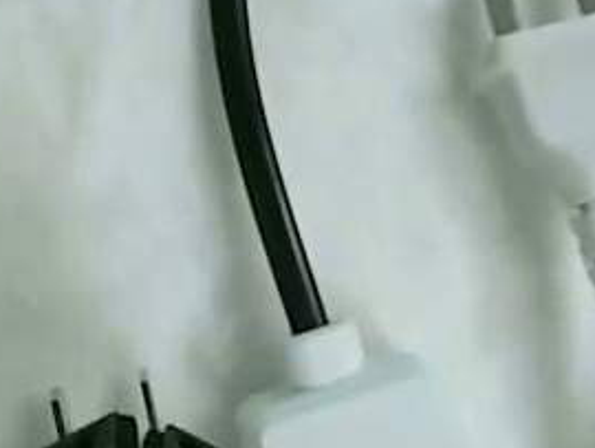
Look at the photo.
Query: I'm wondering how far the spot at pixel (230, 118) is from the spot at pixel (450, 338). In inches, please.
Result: ~1.9 in
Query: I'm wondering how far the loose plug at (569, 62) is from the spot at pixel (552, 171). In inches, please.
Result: ~0.6 in
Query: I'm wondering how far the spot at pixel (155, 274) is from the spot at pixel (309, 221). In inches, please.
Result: ~1.0 in
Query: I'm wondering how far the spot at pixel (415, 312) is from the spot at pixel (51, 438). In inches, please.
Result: ~2.3 in
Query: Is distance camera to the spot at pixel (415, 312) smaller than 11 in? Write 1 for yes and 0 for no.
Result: 1
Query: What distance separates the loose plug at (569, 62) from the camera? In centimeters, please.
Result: ~14.5 cm
